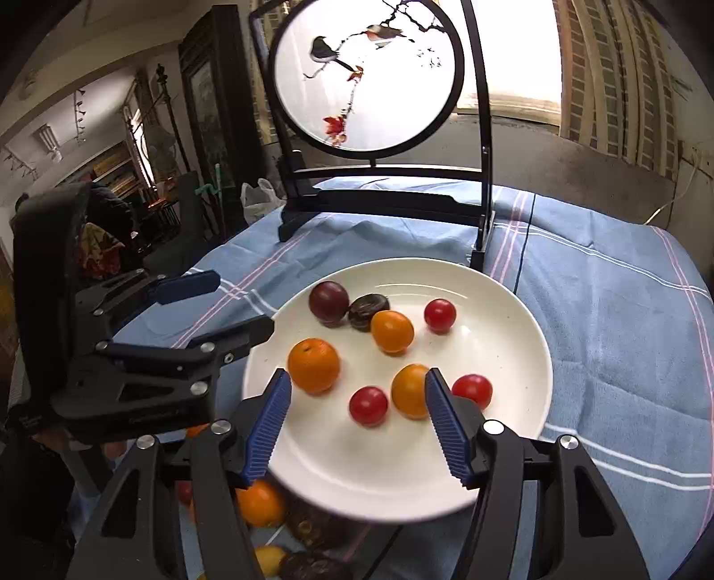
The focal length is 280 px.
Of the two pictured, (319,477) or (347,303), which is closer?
(319,477)

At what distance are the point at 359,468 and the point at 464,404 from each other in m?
0.124

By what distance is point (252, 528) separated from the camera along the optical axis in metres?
0.144

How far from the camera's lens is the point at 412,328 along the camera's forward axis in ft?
0.771

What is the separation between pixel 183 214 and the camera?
173.6 cm

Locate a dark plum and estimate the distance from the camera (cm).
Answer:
(329, 302), 26.4 cm

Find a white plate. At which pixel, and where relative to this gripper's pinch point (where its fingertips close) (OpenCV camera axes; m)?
(513, 357), offset (0.132, 0.010, 0.078)

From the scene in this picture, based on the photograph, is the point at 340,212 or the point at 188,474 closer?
the point at 188,474

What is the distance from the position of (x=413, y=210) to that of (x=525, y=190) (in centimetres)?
74.9

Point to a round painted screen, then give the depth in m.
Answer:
(366, 80), 0.287 m

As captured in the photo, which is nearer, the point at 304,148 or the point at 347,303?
the point at 347,303

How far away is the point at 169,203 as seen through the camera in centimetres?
230.1

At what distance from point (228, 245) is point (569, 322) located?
565 millimetres

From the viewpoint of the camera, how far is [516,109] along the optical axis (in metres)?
0.648

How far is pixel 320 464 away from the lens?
176mm

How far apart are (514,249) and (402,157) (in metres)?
0.874

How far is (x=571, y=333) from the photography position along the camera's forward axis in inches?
8.70

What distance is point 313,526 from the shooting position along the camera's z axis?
0.131 meters

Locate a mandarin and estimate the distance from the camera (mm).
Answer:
(261, 502), 138 mm

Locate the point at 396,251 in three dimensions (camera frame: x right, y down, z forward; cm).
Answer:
(5.4, -7.4, 38.7)

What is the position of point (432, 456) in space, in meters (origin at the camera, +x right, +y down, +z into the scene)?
(0.052, 0.109, 0.169)
